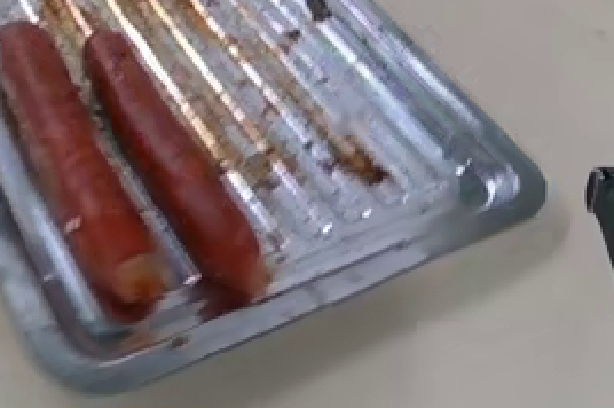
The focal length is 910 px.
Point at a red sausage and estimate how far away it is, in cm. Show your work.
Position in the image: (179, 175)
Opposite edges: (145, 185), (202, 148)
Size in pixels = √((202 − 145)² + (185 − 148)²) = 68 px
Actual size ≈ 1.8 cm
Distance from the camera = focal length × actual size / size in pixels = 910 × 1.8 / 68 = 24.1 cm
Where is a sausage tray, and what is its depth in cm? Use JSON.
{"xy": [363, 168], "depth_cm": 25.9}
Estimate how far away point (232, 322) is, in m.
0.20
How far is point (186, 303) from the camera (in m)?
0.21
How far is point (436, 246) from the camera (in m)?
0.23
